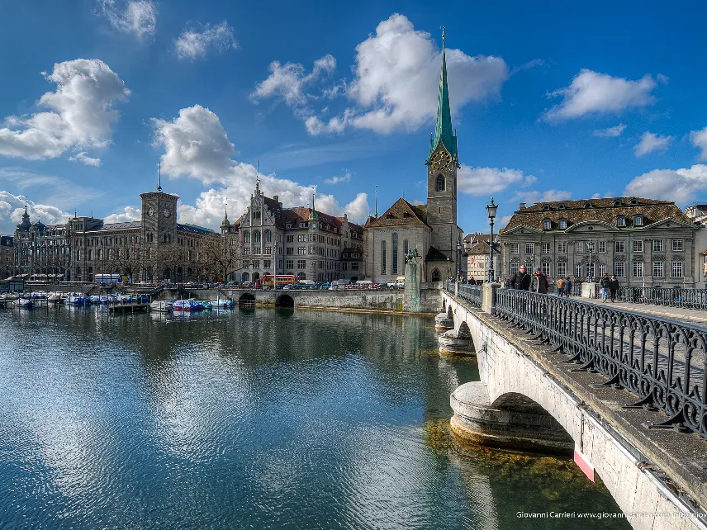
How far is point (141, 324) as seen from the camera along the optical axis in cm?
4539

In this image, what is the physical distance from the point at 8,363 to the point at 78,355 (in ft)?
12.8

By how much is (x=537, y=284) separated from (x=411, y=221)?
5697 cm

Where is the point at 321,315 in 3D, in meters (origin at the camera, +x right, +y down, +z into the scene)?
(-4.08, 6.38, 54.41)

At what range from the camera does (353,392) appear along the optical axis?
806 inches

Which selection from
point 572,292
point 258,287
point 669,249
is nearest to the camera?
point 572,292

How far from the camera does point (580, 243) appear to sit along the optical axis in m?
55.3

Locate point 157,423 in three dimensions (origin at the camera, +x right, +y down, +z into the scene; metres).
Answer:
(-7.48, 6.03, 16.09)

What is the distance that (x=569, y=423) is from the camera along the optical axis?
6.58 metres

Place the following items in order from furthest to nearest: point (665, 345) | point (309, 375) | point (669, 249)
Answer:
point (669, 249) → point (309, 375) → point (665, 345)

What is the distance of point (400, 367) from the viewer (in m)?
25.7

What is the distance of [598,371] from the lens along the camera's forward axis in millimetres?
6622

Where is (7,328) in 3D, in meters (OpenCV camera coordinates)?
(-34.29, 6.29, 40.80)

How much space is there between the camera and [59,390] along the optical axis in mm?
19923

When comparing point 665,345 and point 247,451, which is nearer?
point 665,345

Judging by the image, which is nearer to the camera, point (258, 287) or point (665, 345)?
point (665, 345)

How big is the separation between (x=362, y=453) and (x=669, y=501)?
10.8 meters

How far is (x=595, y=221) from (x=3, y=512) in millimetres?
59223

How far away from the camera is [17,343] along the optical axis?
107 feet

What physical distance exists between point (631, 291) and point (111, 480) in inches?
1031

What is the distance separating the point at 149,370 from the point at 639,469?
25054mm

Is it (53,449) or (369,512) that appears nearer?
(369,512)

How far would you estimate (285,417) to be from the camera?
17028 millimetres
